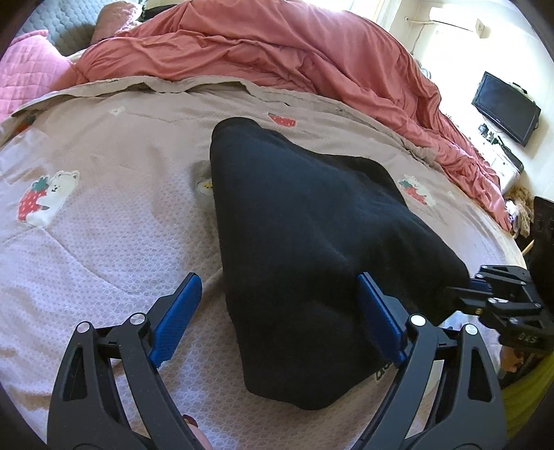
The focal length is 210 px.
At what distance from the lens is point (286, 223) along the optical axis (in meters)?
0.110

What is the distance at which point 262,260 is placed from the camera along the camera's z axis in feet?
0.320

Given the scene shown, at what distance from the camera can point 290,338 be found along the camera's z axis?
81mm

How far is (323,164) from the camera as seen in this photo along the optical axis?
0.190 meters

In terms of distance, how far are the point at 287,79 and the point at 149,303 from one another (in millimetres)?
617

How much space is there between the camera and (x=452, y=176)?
1.928ft

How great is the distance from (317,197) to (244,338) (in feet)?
0.296

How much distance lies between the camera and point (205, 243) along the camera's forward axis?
15.3cm

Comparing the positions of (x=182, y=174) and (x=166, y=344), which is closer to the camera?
(x=166, y=344)

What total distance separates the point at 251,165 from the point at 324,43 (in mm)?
558

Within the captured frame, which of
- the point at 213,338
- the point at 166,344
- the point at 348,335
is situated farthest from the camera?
the point at 213,338

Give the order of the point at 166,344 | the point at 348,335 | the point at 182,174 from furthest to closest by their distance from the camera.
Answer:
the point at 182,174
the point at 348,335
the point at 166,344

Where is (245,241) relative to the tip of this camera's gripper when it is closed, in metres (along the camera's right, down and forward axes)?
(-0.016, -0.024, -0.023)

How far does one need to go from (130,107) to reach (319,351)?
1.428 feet

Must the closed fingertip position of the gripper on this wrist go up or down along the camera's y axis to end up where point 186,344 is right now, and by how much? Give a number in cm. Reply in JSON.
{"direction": "down", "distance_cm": 3.6}

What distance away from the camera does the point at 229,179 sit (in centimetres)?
14.0

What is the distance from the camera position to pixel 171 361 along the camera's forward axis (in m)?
0.089

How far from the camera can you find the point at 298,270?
93mm

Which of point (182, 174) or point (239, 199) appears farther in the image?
point (182, 174)

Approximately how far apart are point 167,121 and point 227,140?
17.7cm

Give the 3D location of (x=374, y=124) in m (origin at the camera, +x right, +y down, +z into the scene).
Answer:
(0.271, -0.269, 0.506)

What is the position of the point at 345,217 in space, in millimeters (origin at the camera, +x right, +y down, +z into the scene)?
(42, -2, 125)

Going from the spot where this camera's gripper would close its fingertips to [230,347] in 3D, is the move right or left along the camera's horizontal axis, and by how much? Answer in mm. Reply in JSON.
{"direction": "left", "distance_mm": 27}

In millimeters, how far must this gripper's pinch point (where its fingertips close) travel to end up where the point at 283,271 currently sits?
39

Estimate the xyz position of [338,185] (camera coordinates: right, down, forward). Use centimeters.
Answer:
(4.5, -2.6, 14.9)

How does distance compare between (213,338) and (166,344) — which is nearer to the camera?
(166,344)

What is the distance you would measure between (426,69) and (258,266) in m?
3.269
